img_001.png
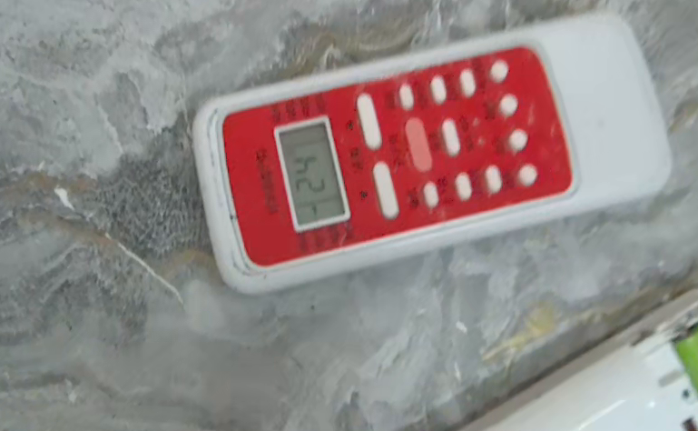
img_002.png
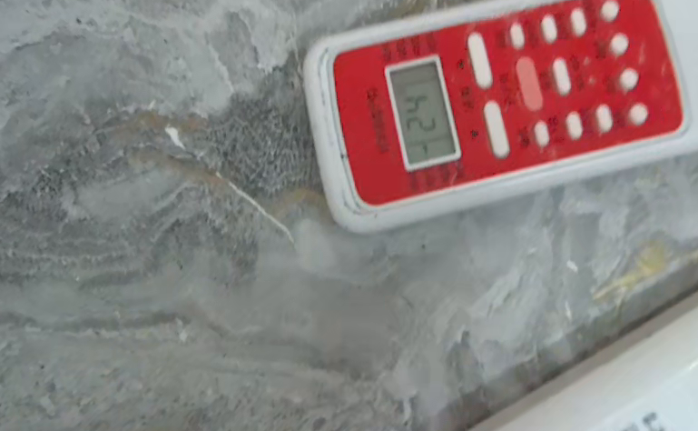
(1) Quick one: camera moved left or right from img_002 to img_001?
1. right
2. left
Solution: 1.
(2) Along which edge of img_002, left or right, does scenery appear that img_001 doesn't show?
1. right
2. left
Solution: 2.
